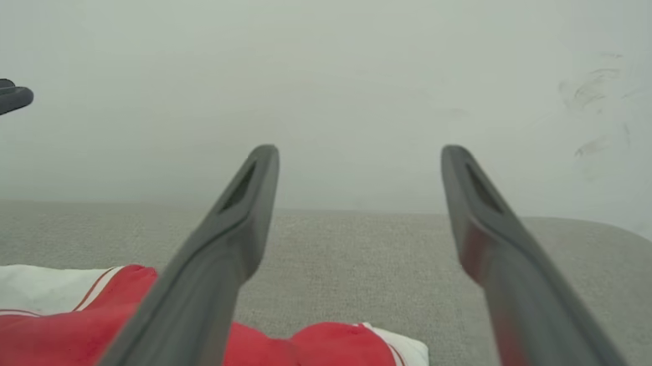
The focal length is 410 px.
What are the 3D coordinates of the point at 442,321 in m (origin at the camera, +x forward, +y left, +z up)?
(0.320, -0.089, -0.105)

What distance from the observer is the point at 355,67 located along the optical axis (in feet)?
1.900

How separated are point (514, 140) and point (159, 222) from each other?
504 mm

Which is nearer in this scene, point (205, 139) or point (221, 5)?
point (221, 5)

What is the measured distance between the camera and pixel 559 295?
6.6cm

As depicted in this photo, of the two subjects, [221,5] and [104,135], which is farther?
[104,135]

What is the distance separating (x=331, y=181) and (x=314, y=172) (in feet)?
0.102

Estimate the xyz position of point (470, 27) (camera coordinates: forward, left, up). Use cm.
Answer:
(53.7, -20.2, 21.7)

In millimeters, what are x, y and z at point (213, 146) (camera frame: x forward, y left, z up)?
(658, 178, 60)

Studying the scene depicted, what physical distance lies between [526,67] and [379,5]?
23.0cm

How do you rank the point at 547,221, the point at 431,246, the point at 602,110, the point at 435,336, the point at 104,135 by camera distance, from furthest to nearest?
1. the point at 104,135
2. the point at 602,110
3. the point at 547,221
4. the point at 431,246
5. the point at 435,336

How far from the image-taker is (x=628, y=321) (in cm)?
32.0

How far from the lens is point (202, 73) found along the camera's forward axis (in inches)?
23.88

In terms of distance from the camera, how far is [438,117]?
60.1cm

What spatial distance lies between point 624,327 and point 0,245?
22.34 inches

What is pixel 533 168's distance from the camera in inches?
24.54

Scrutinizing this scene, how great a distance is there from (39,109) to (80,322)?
0.549 meters

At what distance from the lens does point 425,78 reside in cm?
57.6

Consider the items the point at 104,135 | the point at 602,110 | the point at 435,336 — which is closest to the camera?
the point at 435,336

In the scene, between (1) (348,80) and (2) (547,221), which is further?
(1) (348,80)

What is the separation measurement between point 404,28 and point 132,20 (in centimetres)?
39.3

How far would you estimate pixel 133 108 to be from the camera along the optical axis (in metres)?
0.642

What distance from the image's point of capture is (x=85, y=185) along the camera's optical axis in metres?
0.714
